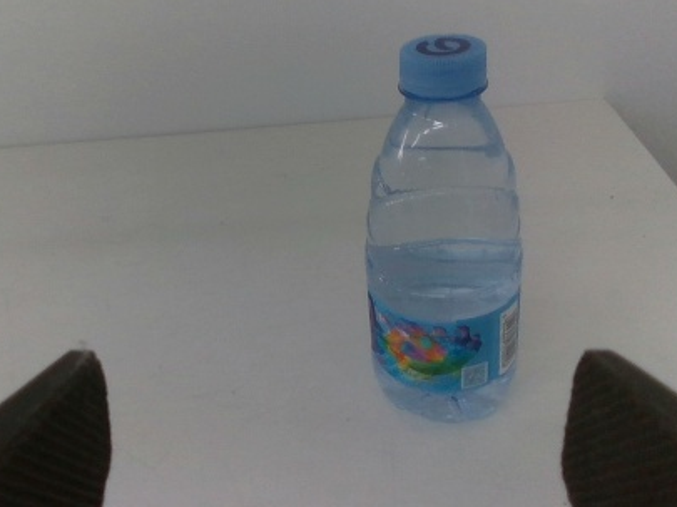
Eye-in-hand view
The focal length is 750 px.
Query: Which half, top or bottom, does the bottle located at x=443, y=215 occupy after the frame is given a three-quarter turn clockwise?
Result: top
Query: Would the gripper need to open less wide for the bottle located at x=443, y=215 than for the blue cap located at x=443, y=57?
Result: no
Query: Treating the image as a 2D array with row 0 at the bottom, is the bottle located at x=443, y=215 in a lower-numbered row than the blue cap located at x=443, y=57?
Result: yes
